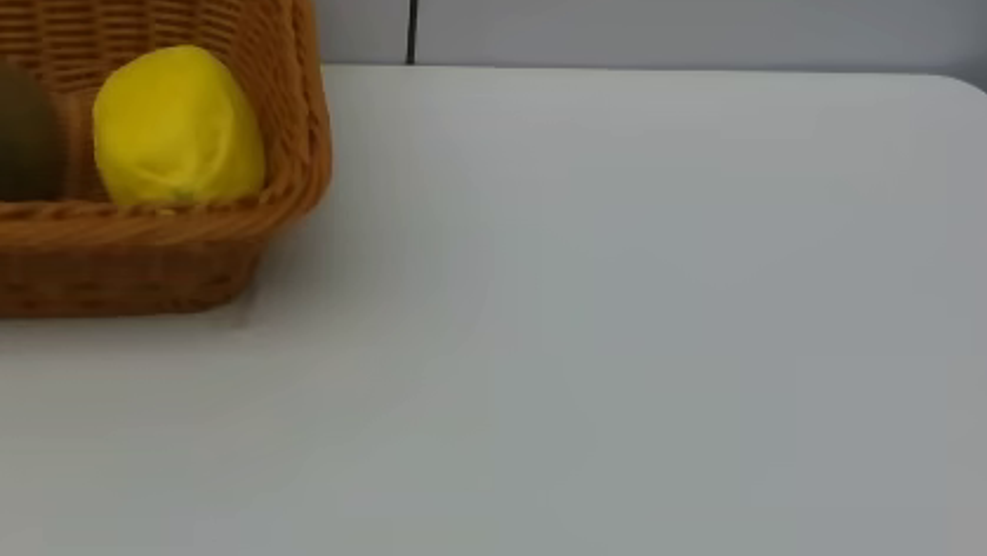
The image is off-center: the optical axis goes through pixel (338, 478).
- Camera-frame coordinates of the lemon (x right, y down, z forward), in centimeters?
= -5.5, -11.8, 46.5
